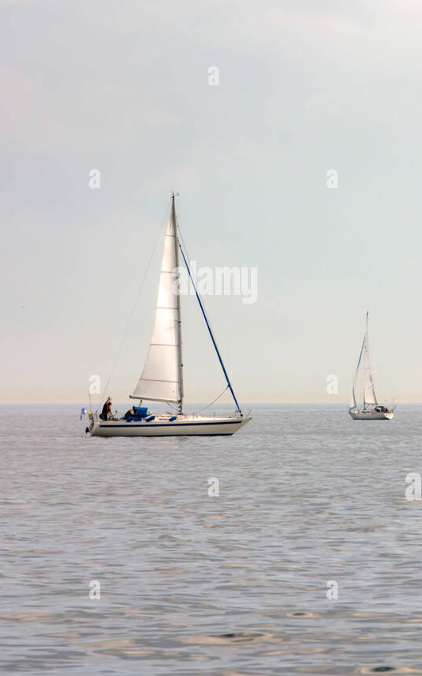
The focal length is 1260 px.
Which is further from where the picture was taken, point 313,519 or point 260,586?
point 313,519

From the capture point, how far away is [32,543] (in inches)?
1346

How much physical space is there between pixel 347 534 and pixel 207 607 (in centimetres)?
1374

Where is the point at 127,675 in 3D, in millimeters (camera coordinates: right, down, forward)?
(-1162, 4728, 17653)

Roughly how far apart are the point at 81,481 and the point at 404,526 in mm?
27497

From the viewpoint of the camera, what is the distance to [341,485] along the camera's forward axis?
61248 millimetres

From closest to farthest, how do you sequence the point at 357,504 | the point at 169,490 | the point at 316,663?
the point at 316,663, the point at 357,504, the point at 169,490

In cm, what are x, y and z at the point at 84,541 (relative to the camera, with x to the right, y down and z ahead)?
(-350, 562, 3482)

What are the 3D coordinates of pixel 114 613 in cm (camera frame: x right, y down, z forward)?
(-173, 495, 2261)

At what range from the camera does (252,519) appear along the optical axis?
42.4 m

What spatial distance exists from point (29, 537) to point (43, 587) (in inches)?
401

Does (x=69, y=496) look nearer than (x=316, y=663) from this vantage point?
No

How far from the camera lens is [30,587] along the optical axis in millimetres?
25745

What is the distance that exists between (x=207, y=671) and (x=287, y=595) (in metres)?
7.01

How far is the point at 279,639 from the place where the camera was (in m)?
20.3

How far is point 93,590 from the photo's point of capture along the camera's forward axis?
25.3 m

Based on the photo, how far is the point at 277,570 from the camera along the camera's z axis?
28.5m

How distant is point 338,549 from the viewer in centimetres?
3270

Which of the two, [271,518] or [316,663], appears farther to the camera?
[271,518]

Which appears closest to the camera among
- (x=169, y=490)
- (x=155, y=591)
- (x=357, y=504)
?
(x=155, y=591)

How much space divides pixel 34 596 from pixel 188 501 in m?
25.9

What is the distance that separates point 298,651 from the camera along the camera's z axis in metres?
19.4

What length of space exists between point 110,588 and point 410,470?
5261cm
